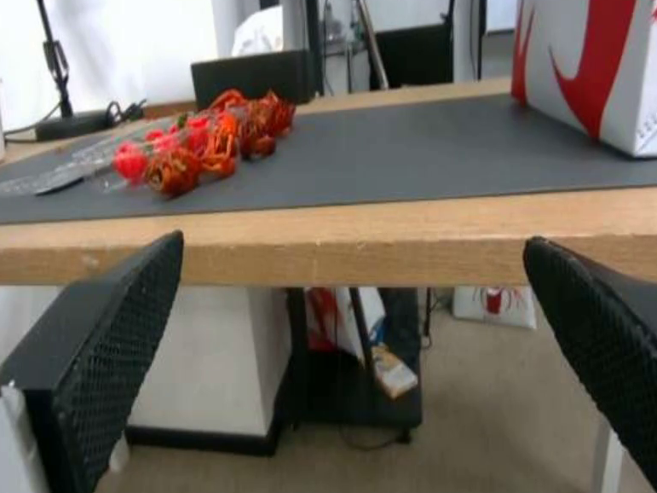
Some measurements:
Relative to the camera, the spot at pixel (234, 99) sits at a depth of 61.2 cm.
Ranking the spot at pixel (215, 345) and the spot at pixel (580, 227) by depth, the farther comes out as the spot at pixel (215, 345).
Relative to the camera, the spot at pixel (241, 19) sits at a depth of 99.5 cm.
